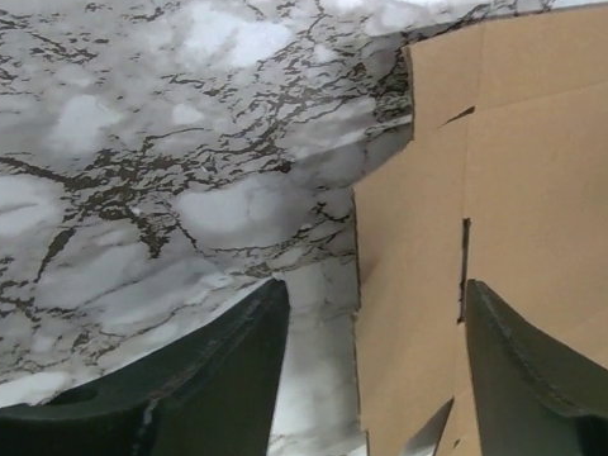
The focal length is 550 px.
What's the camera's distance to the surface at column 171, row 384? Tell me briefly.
It's 83 millimetres away.
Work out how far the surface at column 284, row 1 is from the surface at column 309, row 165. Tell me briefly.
Somewhere around 46 millimetres.
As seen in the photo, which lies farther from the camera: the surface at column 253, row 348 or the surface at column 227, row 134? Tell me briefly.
That would be the surface at column 227, row 134.
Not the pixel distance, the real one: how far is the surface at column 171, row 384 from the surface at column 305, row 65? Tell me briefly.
Approximately 100 millimetres.
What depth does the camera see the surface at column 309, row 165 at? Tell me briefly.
167 millimetres from the camera.
